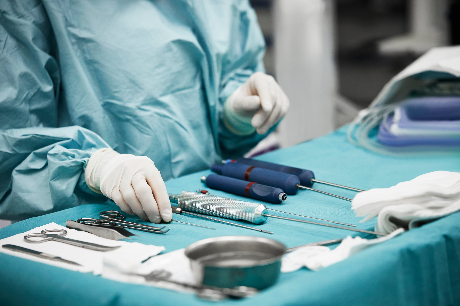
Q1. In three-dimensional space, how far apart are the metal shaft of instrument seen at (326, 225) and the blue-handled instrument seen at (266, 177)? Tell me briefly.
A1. Best guess: 0.234 meters.

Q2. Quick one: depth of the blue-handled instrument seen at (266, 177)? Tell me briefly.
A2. It's roughly 1.124 meters from the lens.

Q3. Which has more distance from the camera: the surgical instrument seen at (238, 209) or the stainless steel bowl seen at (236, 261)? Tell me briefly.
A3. The surgical instrument is the farther one.

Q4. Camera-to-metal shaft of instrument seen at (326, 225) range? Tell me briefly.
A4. Maybe 0.914 meters.

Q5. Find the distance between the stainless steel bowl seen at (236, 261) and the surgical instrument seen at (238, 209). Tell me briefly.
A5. Somewhere around 0.217 meters.

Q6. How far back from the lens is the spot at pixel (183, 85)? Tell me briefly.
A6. Depth: 1.364 meters.

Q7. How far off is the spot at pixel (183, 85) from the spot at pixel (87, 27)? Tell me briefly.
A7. Just about 0.254 meters.

